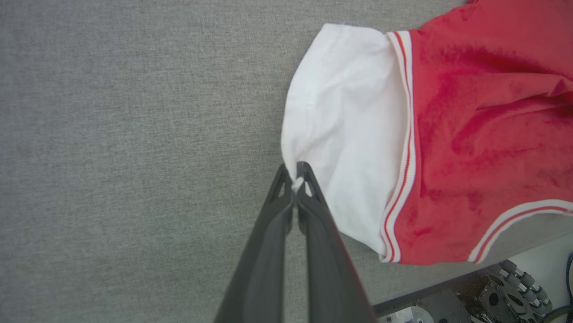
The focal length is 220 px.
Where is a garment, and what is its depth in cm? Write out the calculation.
Pixel: (428, 124)
Edge pixels: (427, 23), (427, 264)
Size in the image = 264 − 23 = 241 px
Actual size ≈ 18.2 cm
Depth = focal length × actual size ÷ size in the image = 220 × 18.2 ÷ 241 = 16.6 cm
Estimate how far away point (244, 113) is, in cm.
14.2
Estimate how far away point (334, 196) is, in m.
0.145
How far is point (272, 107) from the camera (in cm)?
14.5
